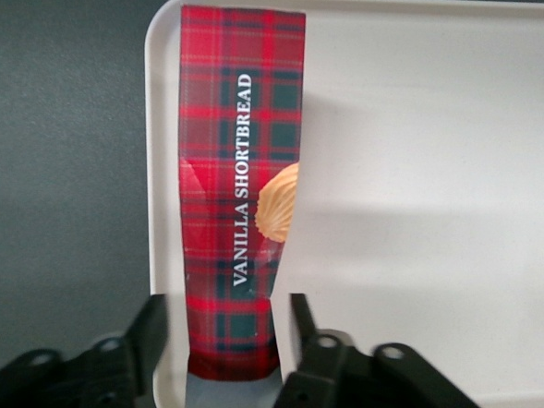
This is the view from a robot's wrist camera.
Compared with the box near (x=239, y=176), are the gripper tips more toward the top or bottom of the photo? bottom
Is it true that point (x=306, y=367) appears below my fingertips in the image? yes
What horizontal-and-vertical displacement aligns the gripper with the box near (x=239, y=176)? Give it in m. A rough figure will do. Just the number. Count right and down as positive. 0.01, -0.06
